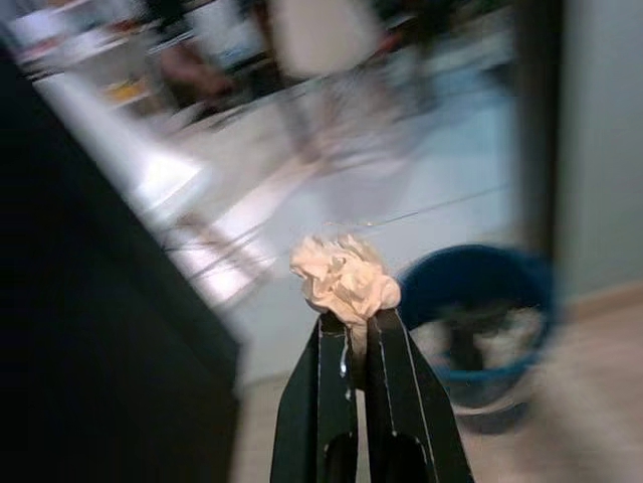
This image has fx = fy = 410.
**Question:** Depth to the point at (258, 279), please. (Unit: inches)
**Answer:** approximately 53.4 inches

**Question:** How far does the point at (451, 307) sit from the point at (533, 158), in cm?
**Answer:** approximately 32.0 centimeters

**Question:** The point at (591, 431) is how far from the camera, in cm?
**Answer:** approximately 76.5 centimeters

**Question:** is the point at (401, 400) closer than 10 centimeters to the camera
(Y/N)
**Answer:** Y

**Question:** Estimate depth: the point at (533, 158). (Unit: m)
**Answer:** approximately 0.771 meters

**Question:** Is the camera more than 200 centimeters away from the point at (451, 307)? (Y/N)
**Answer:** N

